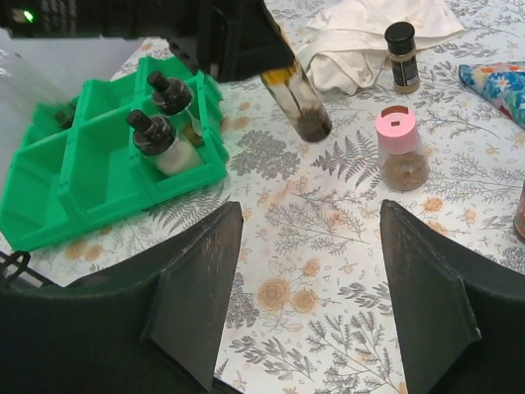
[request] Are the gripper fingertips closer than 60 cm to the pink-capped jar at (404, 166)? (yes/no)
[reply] yes
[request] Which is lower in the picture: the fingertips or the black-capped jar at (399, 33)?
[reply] The fingertips are lower in the picture.
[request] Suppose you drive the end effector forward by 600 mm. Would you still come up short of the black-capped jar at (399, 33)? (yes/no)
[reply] no
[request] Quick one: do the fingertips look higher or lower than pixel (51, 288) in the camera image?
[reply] In the camera image, the fingertips appear higher than pixel (51, 288).
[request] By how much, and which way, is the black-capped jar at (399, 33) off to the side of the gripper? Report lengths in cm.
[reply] Roughly 11.6 cm right for the black-capped jar at (399, 33).
